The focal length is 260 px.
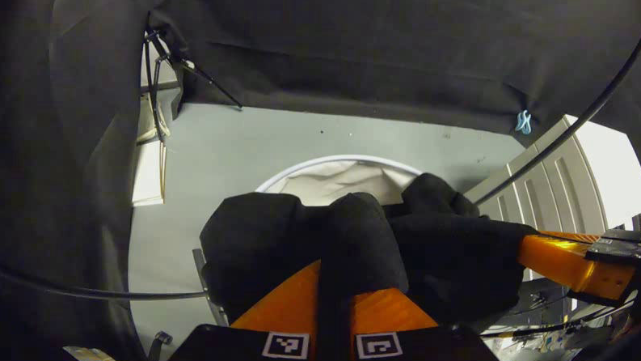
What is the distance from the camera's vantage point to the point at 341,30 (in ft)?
2.314

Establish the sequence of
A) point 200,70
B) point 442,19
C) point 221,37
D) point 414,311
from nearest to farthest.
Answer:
point 414,311, point 442,19, point 221,37, point 200,70

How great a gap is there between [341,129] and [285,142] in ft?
0.839

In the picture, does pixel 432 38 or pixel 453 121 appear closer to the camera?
pixel 432 38

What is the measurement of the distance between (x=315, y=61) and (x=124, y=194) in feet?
3.126

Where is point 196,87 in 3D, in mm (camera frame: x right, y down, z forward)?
(-561, -453, 987)

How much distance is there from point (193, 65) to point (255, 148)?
478mm

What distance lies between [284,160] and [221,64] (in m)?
0.521

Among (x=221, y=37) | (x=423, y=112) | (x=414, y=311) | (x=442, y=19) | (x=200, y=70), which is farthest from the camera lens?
(x=423, y=112)

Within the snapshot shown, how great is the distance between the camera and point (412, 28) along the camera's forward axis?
66.7cm

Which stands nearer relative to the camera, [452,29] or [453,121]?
[452,29]

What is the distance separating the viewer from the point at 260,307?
0.330ft

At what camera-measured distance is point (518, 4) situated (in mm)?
460

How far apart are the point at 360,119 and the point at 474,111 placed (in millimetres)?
588

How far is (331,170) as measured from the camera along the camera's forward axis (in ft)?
1.543

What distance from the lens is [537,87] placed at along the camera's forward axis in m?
0.815

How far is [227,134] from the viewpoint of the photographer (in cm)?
105.8

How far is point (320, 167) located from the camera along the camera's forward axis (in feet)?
1.504

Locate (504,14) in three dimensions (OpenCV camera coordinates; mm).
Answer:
(621, -614, 521)

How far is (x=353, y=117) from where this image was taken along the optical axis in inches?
45.29

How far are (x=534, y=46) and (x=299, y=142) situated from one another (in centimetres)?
111.4

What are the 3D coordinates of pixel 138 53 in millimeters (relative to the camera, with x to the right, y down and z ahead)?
(-648, -466, 626)

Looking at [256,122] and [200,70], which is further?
[256,122]
